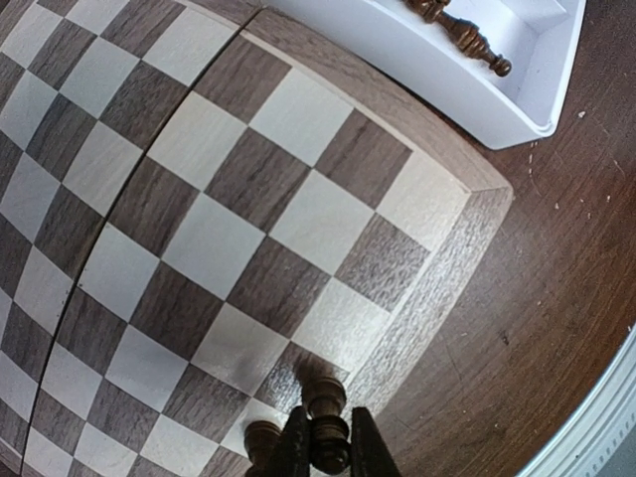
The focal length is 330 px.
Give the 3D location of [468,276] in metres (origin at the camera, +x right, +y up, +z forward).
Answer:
(0.063, -0.013, 0.141)

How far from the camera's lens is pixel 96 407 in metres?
0.12

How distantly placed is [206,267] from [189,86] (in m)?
0.07

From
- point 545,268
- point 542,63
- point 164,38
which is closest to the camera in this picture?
point 164,38

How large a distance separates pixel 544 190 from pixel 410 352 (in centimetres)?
13.0

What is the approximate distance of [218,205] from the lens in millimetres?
120

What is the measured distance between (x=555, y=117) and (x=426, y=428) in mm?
180

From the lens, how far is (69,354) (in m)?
0.11

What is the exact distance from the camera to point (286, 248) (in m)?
0.13

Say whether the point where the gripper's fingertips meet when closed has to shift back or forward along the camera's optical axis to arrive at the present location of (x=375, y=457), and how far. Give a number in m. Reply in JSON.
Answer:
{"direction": "back", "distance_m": 0.028}

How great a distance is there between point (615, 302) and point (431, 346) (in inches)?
6.89

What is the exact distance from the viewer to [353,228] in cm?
13.0

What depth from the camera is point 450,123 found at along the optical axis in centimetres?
16.0

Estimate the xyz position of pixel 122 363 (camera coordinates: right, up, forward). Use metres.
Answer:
(-0.086, -0.048, 0.118)

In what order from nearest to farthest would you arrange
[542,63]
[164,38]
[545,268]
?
[164,38] < [542,63] < [545,268]

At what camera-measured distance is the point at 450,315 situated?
16.7cm

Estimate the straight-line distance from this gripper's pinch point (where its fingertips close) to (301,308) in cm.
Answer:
4.8

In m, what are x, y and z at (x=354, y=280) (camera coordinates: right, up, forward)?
(0.011, -0.013, 0.132)

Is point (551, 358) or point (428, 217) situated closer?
point (428, 217)

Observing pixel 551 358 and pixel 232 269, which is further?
pixel 551 358

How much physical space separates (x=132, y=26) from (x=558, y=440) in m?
0.38

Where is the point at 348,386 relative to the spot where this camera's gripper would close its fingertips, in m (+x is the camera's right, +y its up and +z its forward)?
(0.008, -0.006, 0.042)

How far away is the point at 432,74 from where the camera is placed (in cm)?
13.1

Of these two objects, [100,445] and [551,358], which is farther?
[551,358]

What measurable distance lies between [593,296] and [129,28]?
31.9 centimetres

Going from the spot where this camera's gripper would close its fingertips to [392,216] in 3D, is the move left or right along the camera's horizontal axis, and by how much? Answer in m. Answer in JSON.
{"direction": "right", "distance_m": 0.025}

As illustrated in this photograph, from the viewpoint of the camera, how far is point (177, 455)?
12.4 centimetres
